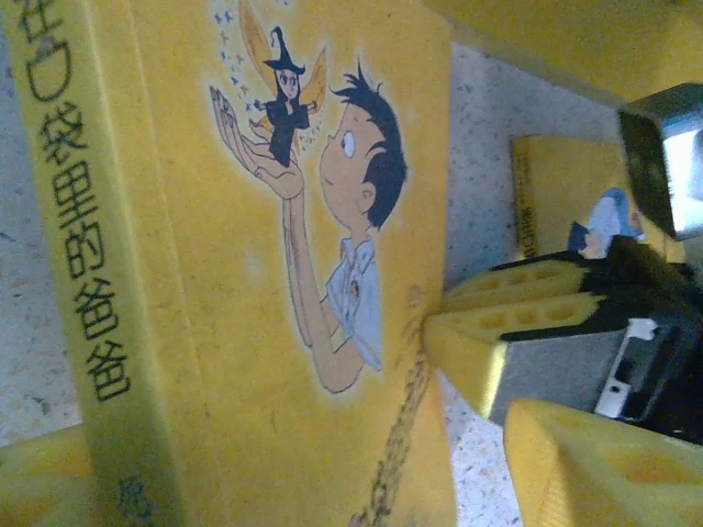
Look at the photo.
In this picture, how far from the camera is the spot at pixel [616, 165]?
The depth is 0.271 meters.
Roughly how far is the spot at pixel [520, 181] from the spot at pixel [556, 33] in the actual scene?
Around 0.093 meters.
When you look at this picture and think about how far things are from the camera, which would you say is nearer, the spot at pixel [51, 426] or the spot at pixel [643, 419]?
The spot at pixel [51, 426].
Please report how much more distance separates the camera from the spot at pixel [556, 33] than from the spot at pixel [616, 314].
It's 0.110 meters farther away.
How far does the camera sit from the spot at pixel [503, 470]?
0.222 meters from the camera.
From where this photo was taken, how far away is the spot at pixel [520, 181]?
The spot at pixel [520, 181] sits about 0.230 meters away.
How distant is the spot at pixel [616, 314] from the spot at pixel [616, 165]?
Roughly 0.181 meters in a straight line.
